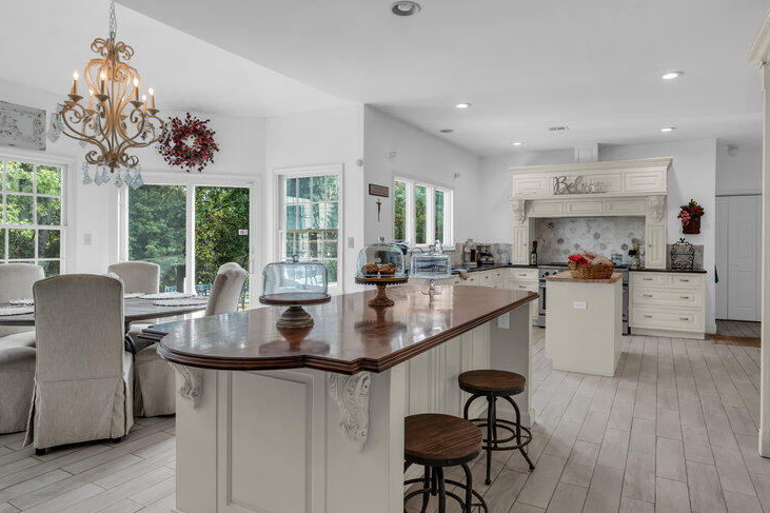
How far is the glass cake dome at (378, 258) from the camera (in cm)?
246.5
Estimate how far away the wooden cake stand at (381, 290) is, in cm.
237.9
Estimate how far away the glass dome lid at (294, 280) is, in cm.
190.9
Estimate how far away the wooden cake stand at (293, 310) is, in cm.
185.6
